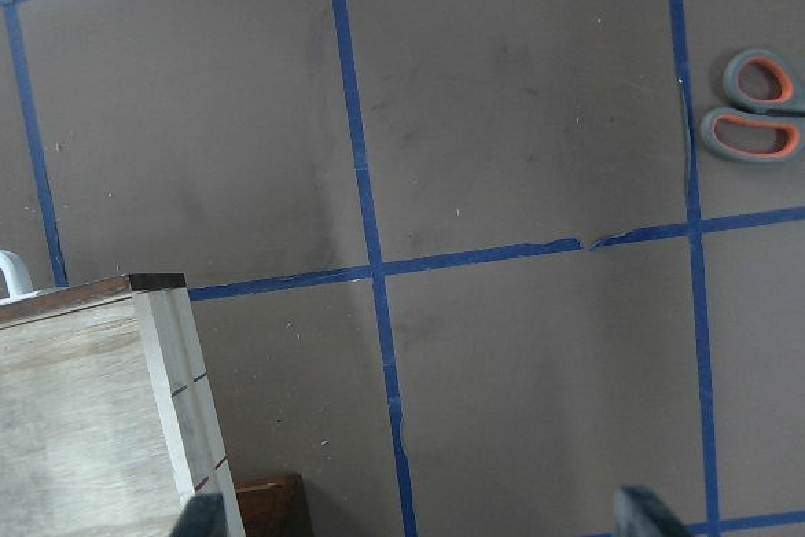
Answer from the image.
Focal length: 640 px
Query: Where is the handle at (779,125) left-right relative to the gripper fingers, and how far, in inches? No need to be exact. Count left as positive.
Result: -11
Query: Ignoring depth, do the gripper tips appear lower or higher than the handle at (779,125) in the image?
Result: lower
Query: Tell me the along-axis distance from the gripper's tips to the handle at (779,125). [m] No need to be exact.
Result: 0.31
